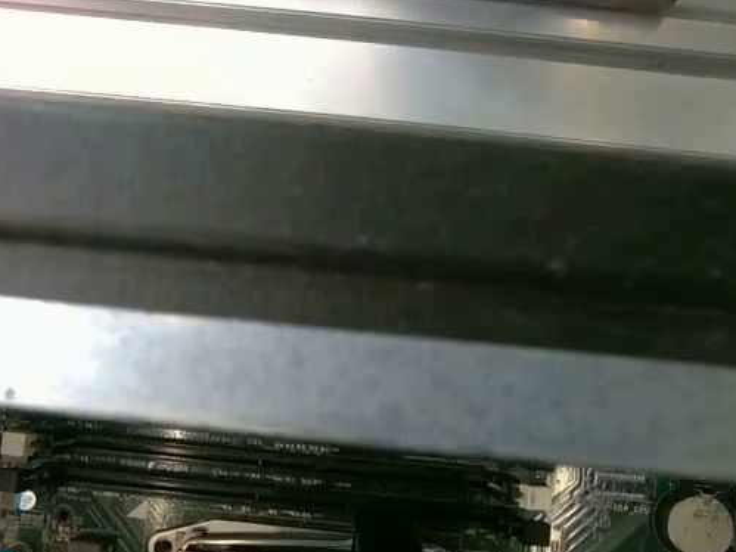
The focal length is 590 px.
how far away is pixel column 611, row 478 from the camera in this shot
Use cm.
17.9 centimetres
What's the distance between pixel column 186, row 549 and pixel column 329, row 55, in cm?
17.9 centimetres
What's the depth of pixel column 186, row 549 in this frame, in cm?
16.8 centimetres
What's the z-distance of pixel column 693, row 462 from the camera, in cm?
3.4 centimetres
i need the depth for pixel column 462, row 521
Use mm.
174 millimetres
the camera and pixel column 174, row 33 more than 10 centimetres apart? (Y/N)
Y
